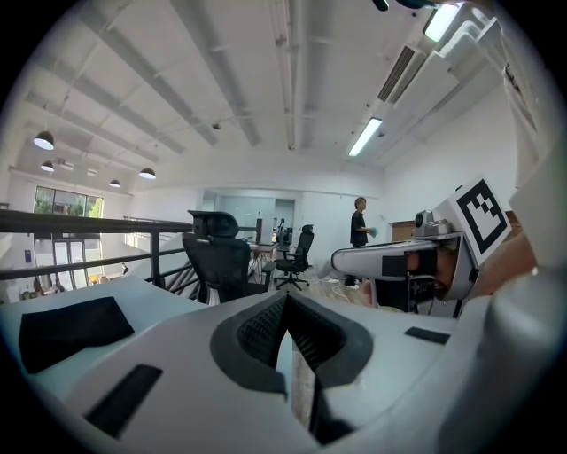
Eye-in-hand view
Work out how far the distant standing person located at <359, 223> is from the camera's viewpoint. 2.32m.
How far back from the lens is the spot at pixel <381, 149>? 2.87m.
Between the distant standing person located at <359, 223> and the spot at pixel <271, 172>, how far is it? 2.76m.
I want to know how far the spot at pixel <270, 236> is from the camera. 4.78m.
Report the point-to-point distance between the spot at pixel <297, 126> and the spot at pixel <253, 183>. 1.96m.
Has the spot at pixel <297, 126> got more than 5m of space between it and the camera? No.
